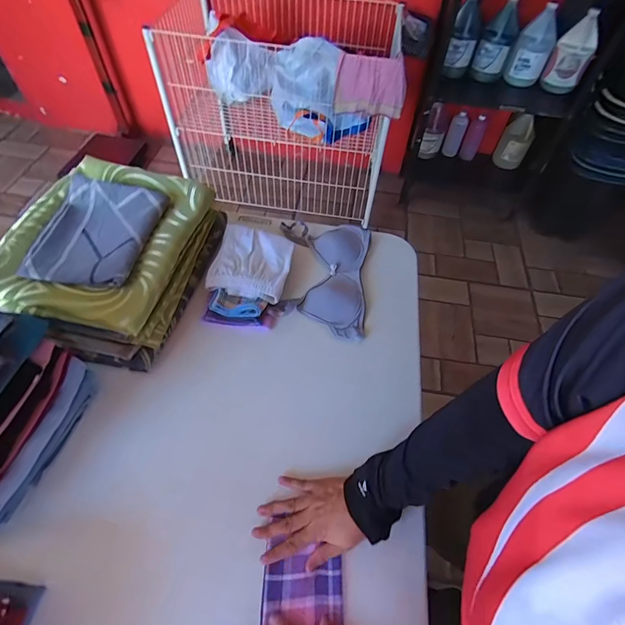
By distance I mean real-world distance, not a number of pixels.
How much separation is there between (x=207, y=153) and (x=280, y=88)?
0.446m

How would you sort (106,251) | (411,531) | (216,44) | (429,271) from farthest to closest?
1. (429,271)
2. (216,44)
3. (106,251)
4. (411,531)

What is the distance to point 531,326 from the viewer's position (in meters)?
1.550

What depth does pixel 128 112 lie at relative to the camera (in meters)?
2.149

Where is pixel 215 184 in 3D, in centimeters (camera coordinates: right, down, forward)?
(-47.2, -62.6, 182.1)

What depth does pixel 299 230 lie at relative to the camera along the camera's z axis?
82.1cm

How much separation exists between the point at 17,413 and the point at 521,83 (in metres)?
1.970

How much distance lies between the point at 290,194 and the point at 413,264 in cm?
119.7

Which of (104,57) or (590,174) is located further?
(104,57)

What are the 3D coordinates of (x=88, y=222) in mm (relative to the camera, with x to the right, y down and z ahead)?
(-387, -155, 650)

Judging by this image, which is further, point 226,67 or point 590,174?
point 590,174

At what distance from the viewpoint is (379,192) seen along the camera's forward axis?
2026 millimetres

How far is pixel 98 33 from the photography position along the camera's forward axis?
1.843 m

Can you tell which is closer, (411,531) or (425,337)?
(411,531)

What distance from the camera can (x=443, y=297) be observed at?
1.646 meters

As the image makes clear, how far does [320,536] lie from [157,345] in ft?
1.279

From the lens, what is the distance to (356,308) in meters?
0.696

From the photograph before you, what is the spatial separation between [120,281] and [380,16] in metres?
1.623

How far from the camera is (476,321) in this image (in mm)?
1582

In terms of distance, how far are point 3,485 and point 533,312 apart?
1.786 meters

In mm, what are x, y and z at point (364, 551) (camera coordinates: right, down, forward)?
(78, 353, 531)

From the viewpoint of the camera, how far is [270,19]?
5.355 ft

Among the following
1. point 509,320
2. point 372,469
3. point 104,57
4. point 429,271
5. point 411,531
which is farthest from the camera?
point 104,57
